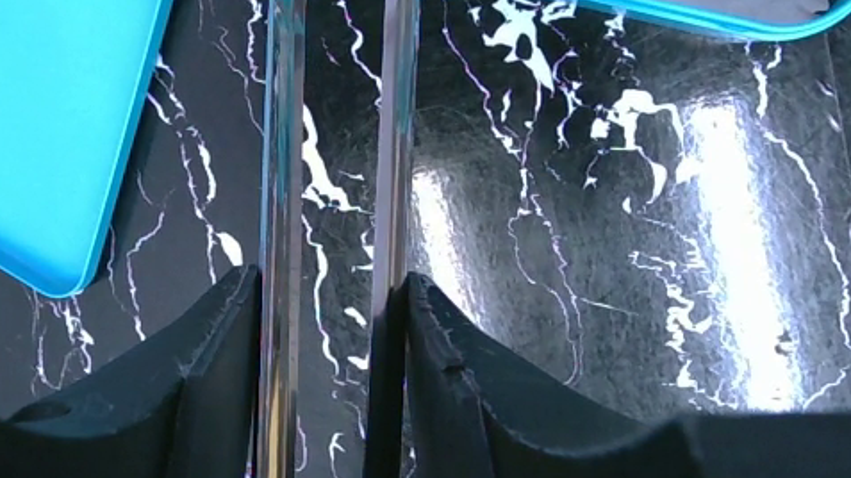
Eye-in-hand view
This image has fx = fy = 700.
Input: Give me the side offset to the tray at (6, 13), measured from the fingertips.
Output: Left: 165 mm
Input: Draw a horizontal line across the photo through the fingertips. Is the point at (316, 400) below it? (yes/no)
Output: Yes
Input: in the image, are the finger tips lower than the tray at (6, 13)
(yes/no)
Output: Yes
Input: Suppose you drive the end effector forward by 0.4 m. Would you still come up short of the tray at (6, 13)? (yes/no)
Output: No
